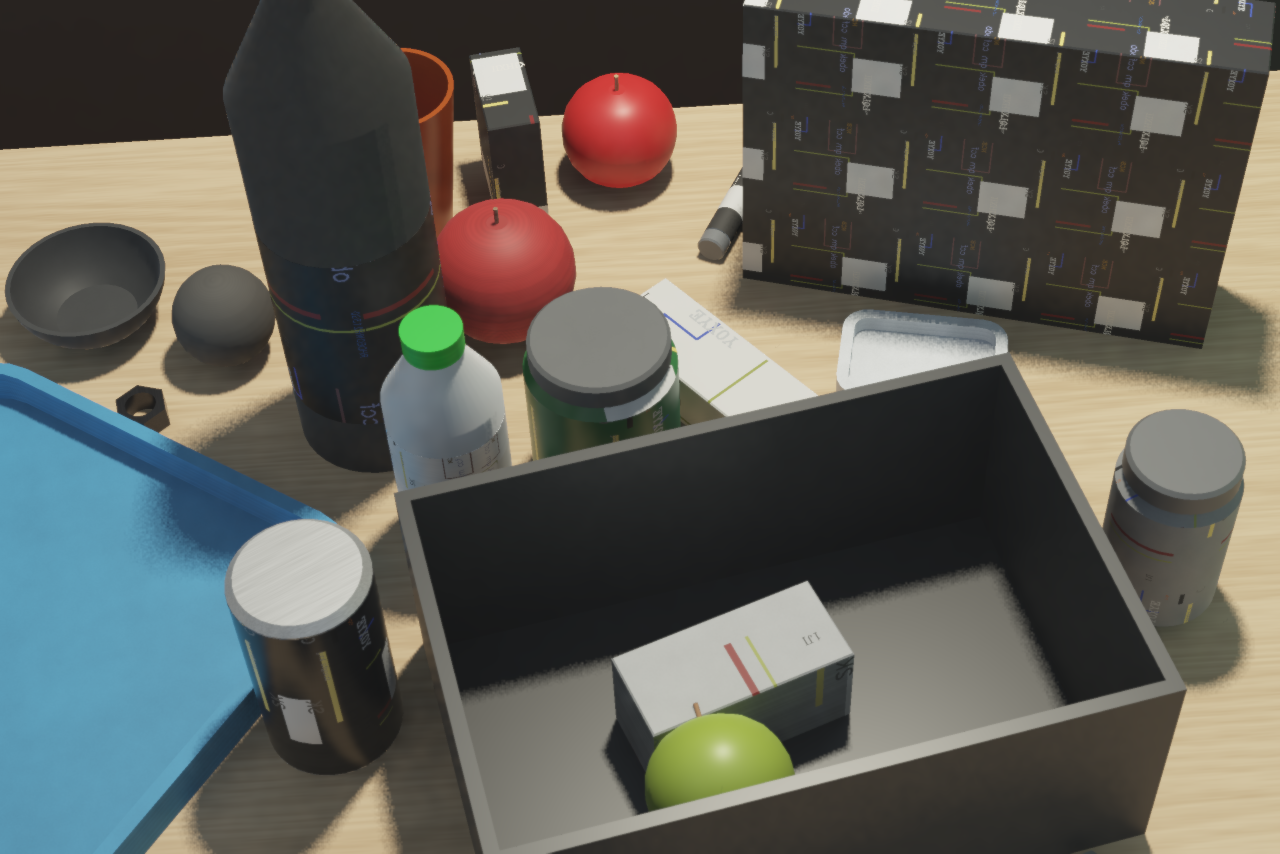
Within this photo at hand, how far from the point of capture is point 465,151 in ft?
4.246

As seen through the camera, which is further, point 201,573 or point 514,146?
point 514,146

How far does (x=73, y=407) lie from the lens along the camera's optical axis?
1.139 metres

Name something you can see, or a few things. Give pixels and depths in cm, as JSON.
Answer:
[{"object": "bottle", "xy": [442, 404], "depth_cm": 100.2}]

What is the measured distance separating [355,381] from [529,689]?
0.595 ft

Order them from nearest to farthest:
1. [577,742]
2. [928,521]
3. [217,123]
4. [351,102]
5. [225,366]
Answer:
[351,102]
[577,742]
[928,521]
[225,366]
[217,123]

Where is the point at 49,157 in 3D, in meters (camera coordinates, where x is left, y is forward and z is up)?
(0.365, 1.304, 0.167)

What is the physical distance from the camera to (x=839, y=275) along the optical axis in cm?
119.3

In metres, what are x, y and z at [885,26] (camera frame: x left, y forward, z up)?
(-0.123, 1.053, 0.200)

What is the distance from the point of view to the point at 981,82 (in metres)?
1.065

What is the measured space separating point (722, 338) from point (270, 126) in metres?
0.293

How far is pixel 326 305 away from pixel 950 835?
390 millimetres

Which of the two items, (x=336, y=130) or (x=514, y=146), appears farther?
(x=514, y=146)

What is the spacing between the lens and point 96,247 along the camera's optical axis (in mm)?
1222

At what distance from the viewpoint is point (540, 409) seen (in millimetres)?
1053

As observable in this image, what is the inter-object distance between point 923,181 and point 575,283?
0.215 metres

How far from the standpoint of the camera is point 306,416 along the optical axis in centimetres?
112.0

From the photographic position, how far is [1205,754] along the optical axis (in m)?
0.999
